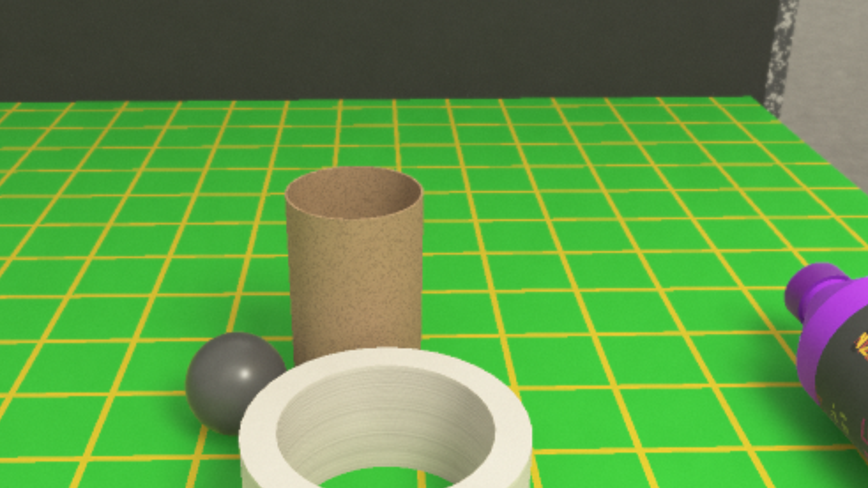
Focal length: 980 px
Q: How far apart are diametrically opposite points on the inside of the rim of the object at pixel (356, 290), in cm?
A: 5.4
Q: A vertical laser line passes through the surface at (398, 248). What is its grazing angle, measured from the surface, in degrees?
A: 0
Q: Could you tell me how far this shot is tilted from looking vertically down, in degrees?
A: 64
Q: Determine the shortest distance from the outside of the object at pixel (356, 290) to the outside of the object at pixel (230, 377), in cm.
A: 0.5
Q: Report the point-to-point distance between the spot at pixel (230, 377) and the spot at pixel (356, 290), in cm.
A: 6.2
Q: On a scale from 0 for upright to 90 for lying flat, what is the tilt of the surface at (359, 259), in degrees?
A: 0
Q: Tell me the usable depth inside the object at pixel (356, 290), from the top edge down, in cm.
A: 9.7
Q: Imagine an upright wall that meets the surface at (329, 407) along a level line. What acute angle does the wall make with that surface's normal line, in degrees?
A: 90
